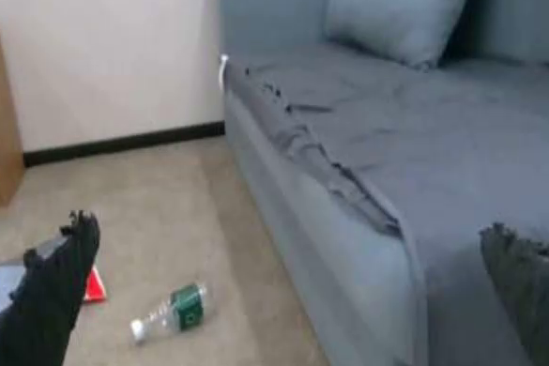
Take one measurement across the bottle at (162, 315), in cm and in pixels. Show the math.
Real size ≈ 16.9 cm
Endpoints: (130, 326), (209, 300)
Size in the image = sqrt((209 - 130)^2 + (326 - 300)^2) = 83 px
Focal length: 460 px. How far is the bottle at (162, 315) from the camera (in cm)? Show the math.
Distance from the camera = focal length * real size / size in the image = 460 * 16.9 / 83 = 93.7 cm
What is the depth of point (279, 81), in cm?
116.4
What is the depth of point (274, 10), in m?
1.699
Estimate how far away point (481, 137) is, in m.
0.773
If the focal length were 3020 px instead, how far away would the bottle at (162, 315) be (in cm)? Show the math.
Distance from the camera = focal length * real size / size in the image = 3020 * 16.9 / 83 = 614.9 cm
